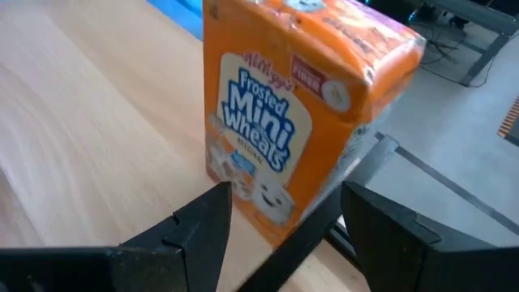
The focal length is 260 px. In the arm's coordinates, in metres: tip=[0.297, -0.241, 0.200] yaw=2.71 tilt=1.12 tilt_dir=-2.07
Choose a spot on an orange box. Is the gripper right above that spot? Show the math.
Orange box: pixel (304, 114)
Spot straight below the gripper: (267, 252)
Error right in the image ≈ 0.000 m
Error up in the image ≈ 0.012 m
Image right, in the arm's axes = (cos(yaw), sin(yaw)) = (cos(2.71), sin(2.71)) = (-0.908, 0.418)
Image up, in the arm's axes = (-sin(yaw), cos(yaw)) = (-0.418, -0.908)
Move = error right * image right + error up * image up = 0.000 * (-0.908, 0.418) + 0.012 * (-0.418, -0.908) = (-0.005, -0.011) m
New position = tip + move = (0.297, -0.241) + (-0.005, -0.011) = (0.292, -0.252) m
Length of the move = sqrt((-0.005)^2 + (-0.011)^2) = 0.012 m
Lined up (within 0.02 m)? 0.012 < 0.02, so yes
